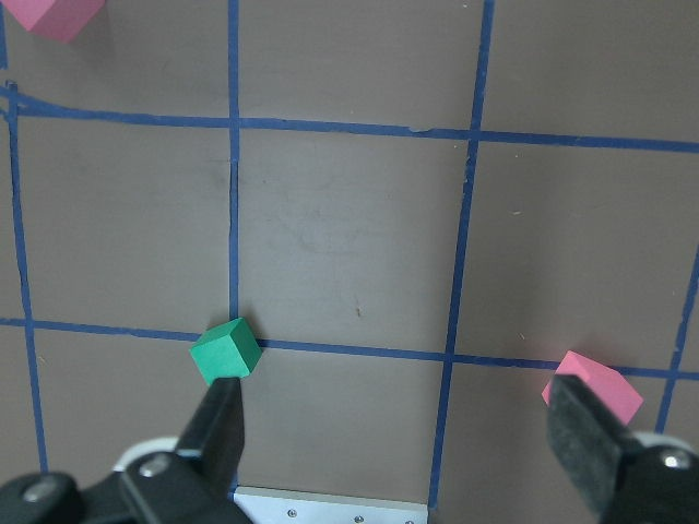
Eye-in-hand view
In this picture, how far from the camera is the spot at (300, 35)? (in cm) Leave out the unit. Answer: 49.0
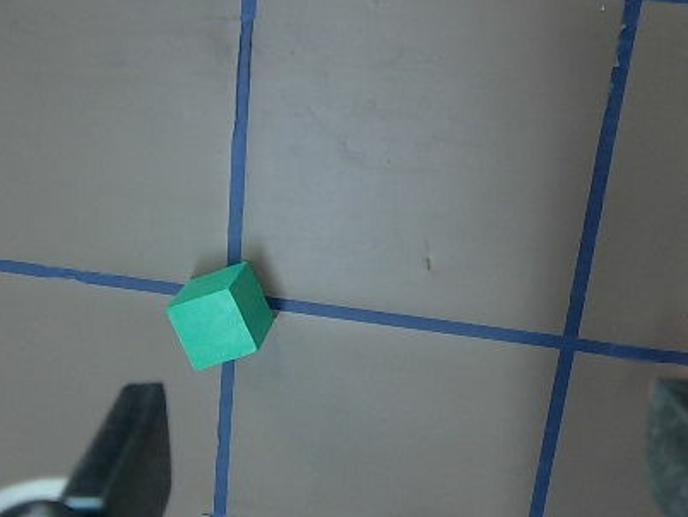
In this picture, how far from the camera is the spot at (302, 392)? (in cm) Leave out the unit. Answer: 60.5
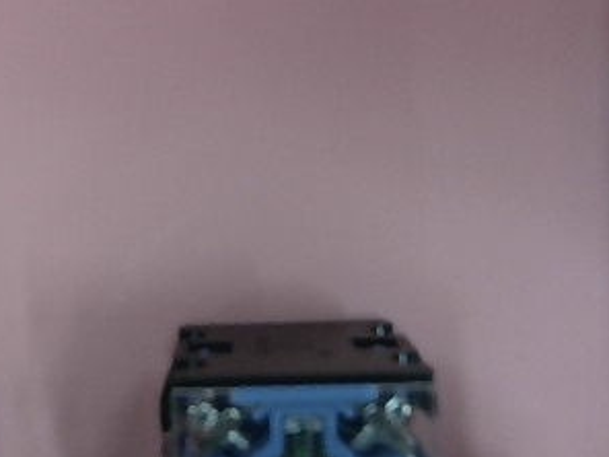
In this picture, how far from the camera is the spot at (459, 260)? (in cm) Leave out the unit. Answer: 14.4
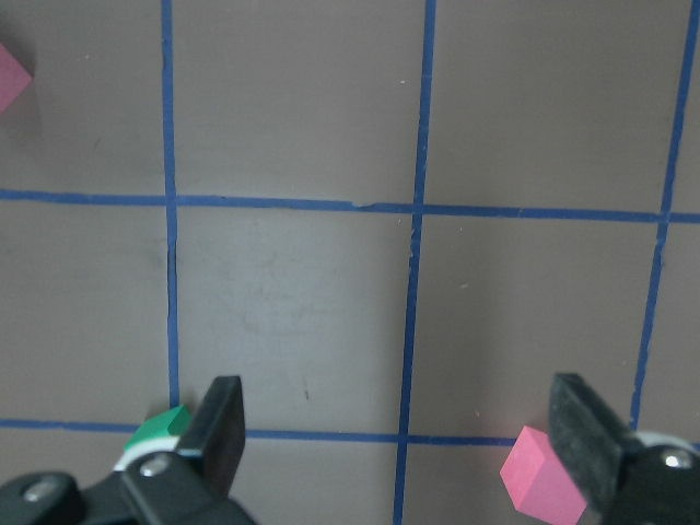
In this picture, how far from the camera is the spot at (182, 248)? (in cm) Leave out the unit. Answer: 50.4
